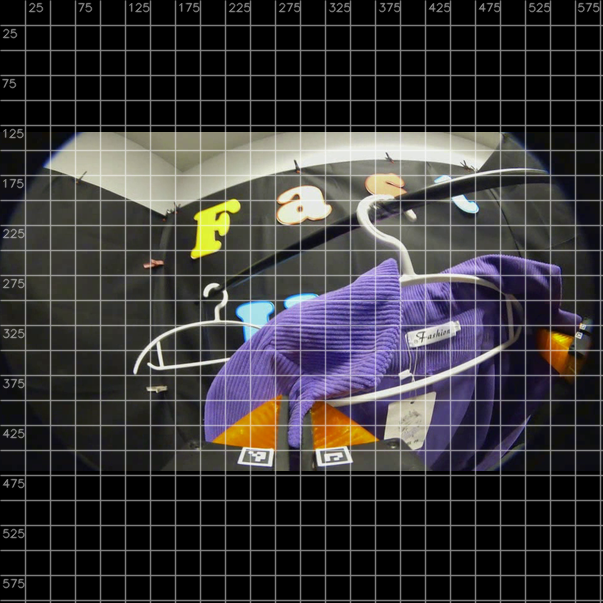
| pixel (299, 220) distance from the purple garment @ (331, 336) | 77.6 cm |
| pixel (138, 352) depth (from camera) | 71.2 cm |
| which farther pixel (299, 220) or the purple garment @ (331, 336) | Pixel (299, 220) |
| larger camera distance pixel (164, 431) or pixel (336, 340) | Pixel (164, 431) |
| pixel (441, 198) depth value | 12.3 cm |
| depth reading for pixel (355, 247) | 69.8 cm |
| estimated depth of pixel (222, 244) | 84.3 cm |
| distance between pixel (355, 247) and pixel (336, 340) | 65.7 cm |
